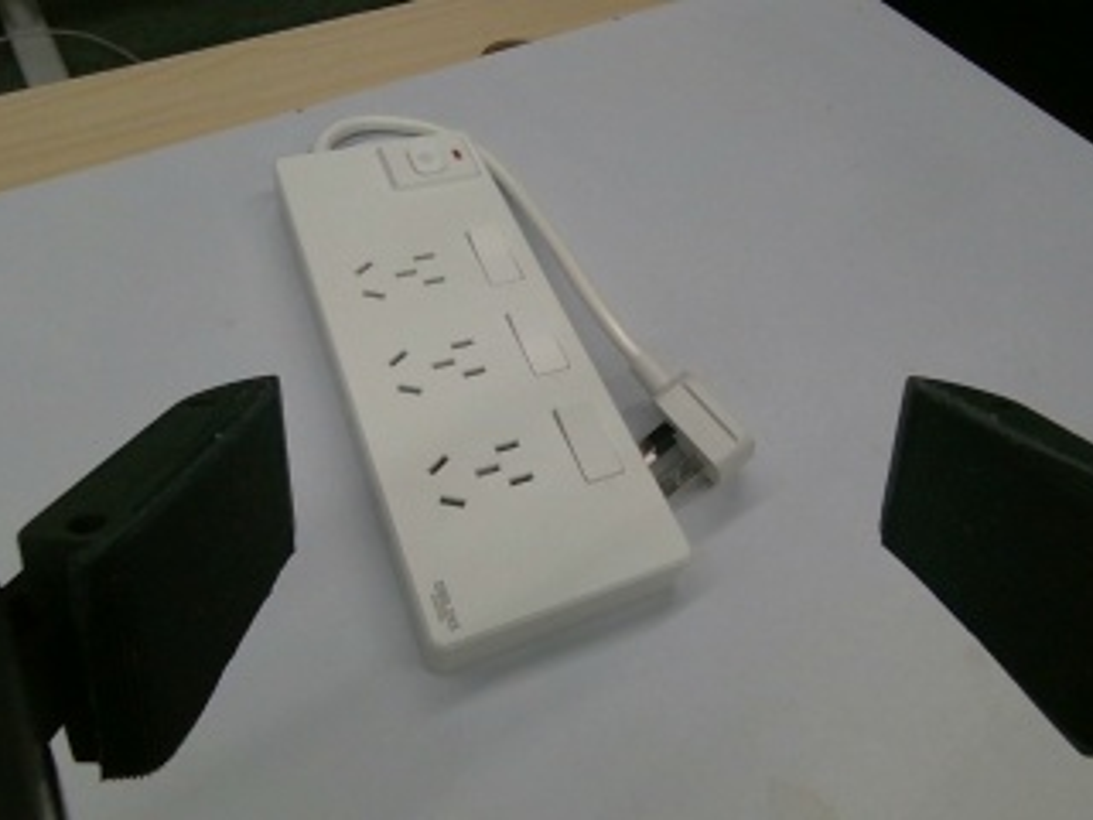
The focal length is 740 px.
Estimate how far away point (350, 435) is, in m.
0.27
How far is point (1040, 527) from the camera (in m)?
0.08
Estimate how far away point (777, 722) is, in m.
0.23
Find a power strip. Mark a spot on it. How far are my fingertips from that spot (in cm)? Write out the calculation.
Where the fingertips would meet: at (606, 423), depth ~ 11.2 cm
Power strip: at (537, 534), depth ~ 22.6 cm
Forward = object depth - fingertip depth = 22.6 - 11.2 = 11.4 cm
Right of the fingertips ~ -1.1 cm
Down from the fingertips ~ 3.6 cm
Straight-line distance = sqrt(forward**2 + right**2 + down**2) = sqrt(11.4**2 + (-1.1)**2 + 3.6**2) = 12.0 cm
